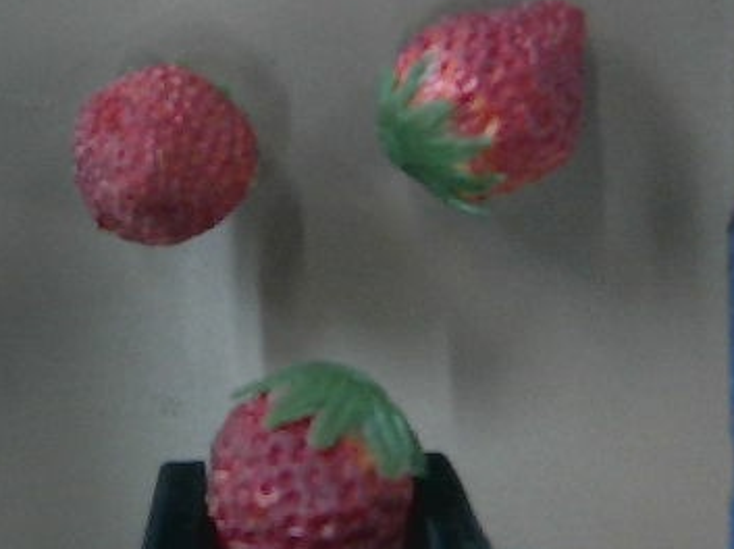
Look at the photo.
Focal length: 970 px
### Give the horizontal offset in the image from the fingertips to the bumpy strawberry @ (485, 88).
About 2.7cm to the right, I think.

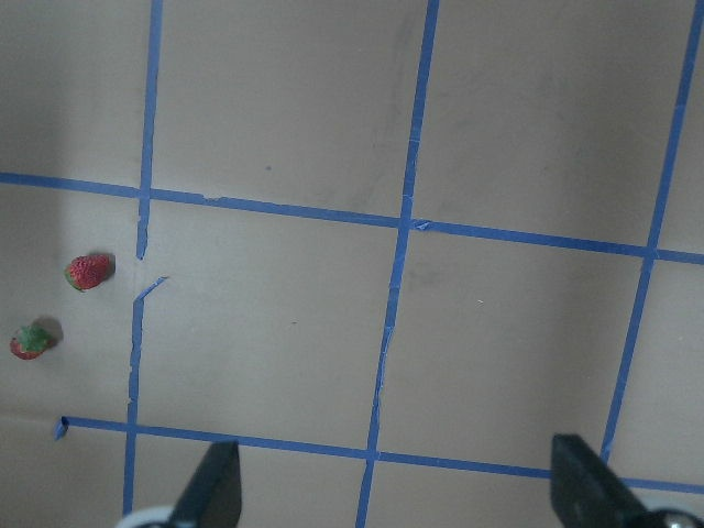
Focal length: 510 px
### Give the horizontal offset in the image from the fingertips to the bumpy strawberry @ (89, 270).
About 25.6cm to the left, I think.

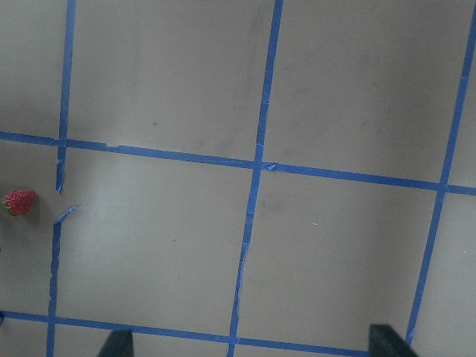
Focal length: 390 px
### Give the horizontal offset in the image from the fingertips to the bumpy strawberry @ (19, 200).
About 25.7cm to the left, I think.

